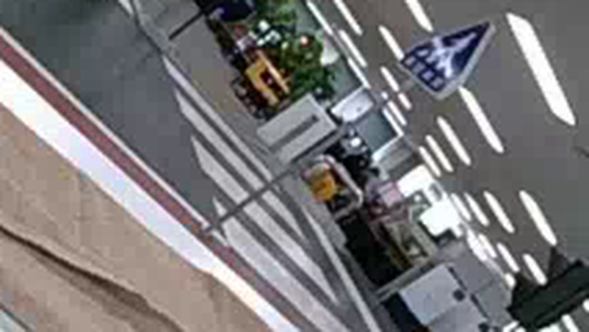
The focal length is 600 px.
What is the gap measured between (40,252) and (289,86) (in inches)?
331.62

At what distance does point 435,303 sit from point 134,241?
885.8 cm

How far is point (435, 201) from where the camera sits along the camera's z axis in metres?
8.96

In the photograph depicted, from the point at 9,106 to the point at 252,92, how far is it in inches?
328.72

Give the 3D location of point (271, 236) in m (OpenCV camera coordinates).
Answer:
(-0.218, 0.628, 5.467)

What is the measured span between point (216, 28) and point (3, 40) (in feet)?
20.65

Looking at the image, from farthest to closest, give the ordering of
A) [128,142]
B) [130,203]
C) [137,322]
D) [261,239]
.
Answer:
[261,239], [128,142], [130,203], [137,322]

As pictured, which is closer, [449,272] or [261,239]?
[261,239]

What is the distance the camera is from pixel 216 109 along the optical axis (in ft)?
24.43

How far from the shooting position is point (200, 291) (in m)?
0.57

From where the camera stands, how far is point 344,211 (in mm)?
8954

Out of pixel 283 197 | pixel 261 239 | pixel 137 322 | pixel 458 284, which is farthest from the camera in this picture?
pixel 458 284

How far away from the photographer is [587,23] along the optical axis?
13.914 feet

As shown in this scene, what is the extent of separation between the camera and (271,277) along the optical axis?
4.52 metres

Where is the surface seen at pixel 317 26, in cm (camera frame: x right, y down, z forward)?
(29.2, -202.0, 876.1)

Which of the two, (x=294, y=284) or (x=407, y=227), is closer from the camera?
(x=294, y=284)

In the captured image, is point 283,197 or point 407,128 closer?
point 283,197

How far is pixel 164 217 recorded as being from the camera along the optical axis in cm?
64.0

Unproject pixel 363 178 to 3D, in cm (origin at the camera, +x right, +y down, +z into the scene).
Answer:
(94.9, 17.0, 902.2)

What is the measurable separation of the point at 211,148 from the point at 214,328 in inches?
199.46

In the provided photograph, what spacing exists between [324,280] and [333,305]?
494 millimetres

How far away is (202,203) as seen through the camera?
4108 millimetres

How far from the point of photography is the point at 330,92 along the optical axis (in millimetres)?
8649
